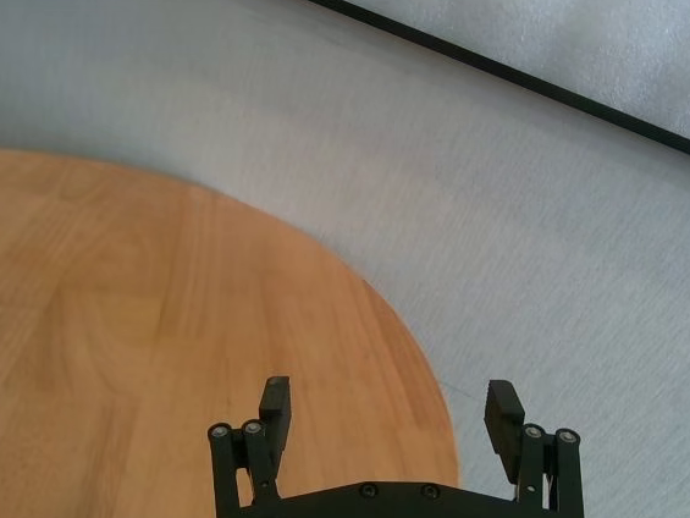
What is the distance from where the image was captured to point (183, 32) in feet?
1.765

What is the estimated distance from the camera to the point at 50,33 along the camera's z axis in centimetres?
58.8

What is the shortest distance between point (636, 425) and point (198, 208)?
568mm

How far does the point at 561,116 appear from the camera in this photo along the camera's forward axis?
0.458 m

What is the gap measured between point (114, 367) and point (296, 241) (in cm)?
27.1

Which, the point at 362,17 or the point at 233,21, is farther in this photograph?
the point at 233,21

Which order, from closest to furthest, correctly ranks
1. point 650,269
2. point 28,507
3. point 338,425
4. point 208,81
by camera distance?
point 28,507, point 338,425, point 650,269, point 208,81

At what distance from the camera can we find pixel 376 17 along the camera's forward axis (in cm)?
45.0

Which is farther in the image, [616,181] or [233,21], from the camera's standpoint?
[233,21]

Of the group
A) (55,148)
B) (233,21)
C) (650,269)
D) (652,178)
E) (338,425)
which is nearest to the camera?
(338,425)

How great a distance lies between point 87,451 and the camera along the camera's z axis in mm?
265

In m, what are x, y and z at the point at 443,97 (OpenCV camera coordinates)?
(0.100, -0.163, 0.483)

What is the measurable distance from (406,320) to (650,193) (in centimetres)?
29.4

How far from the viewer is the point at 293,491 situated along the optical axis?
11.22 inches

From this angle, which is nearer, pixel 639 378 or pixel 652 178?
pixel 652 178

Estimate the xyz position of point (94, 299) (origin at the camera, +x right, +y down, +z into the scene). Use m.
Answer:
(-0.190, 0.031, 0.368)

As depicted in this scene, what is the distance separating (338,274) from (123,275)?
0.701 feet

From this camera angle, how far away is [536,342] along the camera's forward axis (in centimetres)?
55.2

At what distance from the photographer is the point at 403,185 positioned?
1.737 ft

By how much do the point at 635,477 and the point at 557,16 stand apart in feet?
1.759

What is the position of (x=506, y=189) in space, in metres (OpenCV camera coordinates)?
(0.168, -0.072, 0.499)

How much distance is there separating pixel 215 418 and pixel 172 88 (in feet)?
1.358

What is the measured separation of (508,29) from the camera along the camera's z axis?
1.387ft
